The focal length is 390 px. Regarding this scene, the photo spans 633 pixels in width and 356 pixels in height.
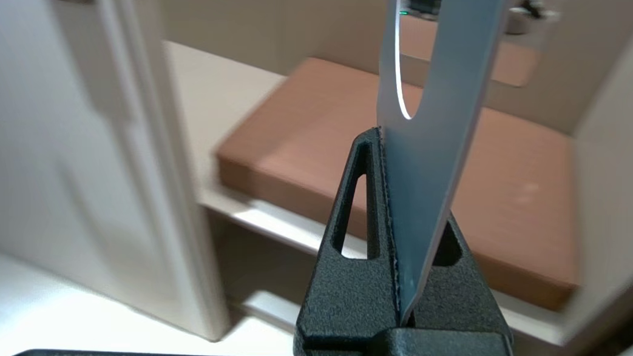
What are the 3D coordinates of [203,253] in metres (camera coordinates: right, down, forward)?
(-0.210, 0.139, 0.747)

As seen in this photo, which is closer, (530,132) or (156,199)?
(156,199)

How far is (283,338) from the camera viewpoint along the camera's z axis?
1016 mm

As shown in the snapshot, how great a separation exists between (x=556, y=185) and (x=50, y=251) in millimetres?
1159

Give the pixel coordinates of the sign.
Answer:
[440,65]

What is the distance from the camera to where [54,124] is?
1.974ft

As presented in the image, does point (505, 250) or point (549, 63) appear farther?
point (549, 63)

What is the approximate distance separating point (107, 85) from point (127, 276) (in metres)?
0.56

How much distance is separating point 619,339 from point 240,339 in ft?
2.64

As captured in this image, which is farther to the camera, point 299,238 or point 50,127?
point 299,238

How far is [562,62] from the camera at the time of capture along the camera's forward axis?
2.525 feet

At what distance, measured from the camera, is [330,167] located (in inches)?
28.67

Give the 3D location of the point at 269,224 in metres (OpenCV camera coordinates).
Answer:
(-0.089, 0.087, 0.752)

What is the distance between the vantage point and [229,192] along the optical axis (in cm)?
79.4

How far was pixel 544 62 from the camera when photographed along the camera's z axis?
786 mm

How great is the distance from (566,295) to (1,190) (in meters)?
1.10

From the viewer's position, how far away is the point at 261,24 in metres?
1.03

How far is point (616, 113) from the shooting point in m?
0.65
